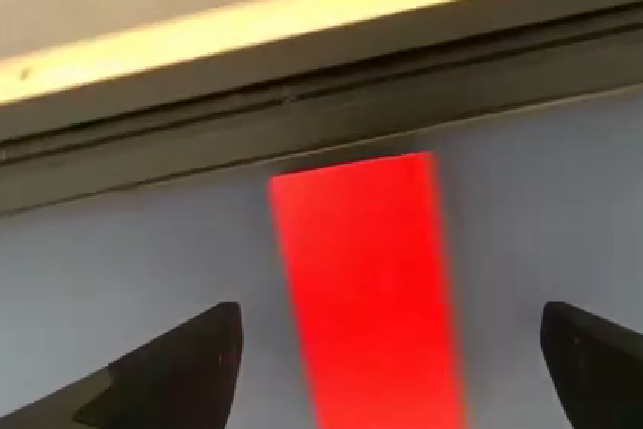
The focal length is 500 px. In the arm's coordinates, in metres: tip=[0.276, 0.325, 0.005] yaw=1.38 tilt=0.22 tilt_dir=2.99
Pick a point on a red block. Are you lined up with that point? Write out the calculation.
Red block: at (358, 219)
Going straight down, the gripper lands at: (392, 328)
Offset right in the image ≈ -0.008 m
Offset up in the image ≈ 0.026 m
Image right, in the arm's axes = (cos(yaw), sin(yaw)) = (cos(1.38), sin(1.38)) = (0.190, 0.982)
Image up, in the arm's axes = (-sin(yaw), cos(yaw)) = (-0.982, 0.190)
Move = offset right × image right + offset up × image up = -0.008 × (0.190, 0.982) + 0.026 × (-0.982, 0.190) = (-0.027, -0.003) m
New position = tip + move = (0.276, 0.325) + (-0.027, -0.003) = (0.249, 0.322) m
Distance to move = √((-0.027)² + (-0.003)²) = 0.027 m
Lined up (within 0.02 m)? 0.027 ≥ 0.02, so no
